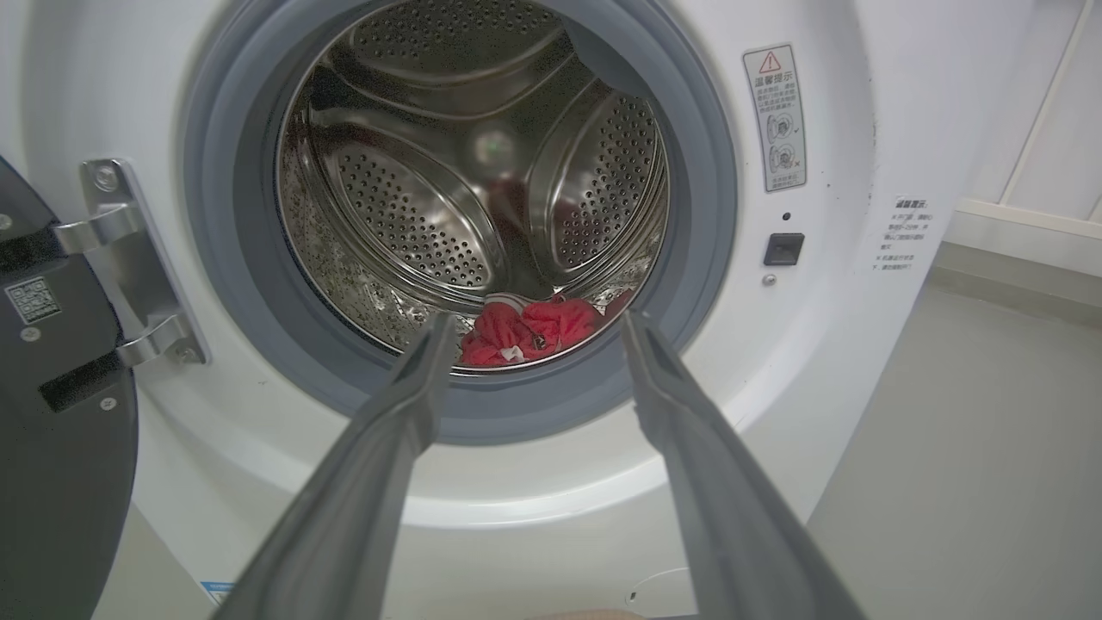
Length of the sticker at pixel (x=776, y=117)?
around 82 mm
Grasp planning: width of the sticker at pixel (x=776, y=117)?
around 26 mm
depth from camera for the sticker at pixel (x=776, y=117)
around 240 mm
